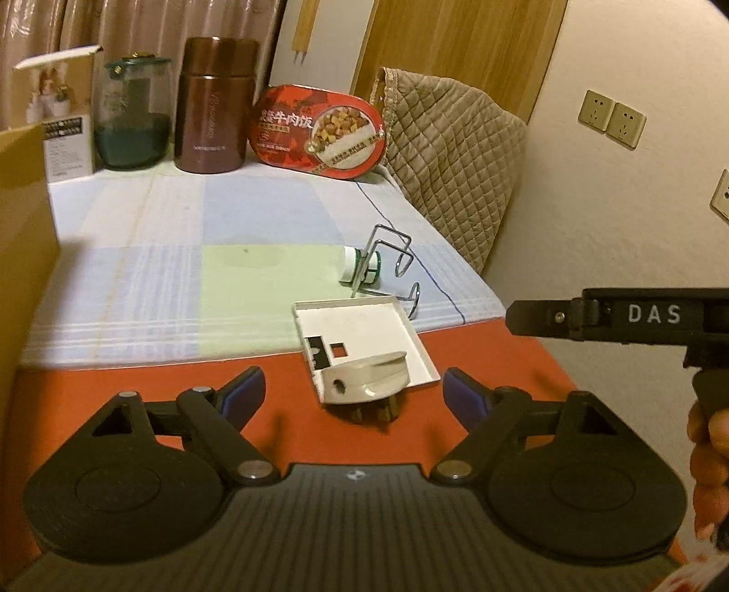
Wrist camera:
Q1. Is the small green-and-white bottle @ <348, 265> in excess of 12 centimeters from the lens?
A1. Yes.

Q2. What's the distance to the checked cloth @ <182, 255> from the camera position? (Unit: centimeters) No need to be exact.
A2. I'd estimate 28 centimeters.

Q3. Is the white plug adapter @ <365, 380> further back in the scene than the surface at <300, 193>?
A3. No.

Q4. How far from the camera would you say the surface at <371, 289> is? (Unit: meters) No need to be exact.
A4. About 0.31 meters.

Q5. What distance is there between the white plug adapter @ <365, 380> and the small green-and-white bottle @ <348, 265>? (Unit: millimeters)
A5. They're about 131 millimeters apart.

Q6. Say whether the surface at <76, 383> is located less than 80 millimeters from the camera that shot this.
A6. No.

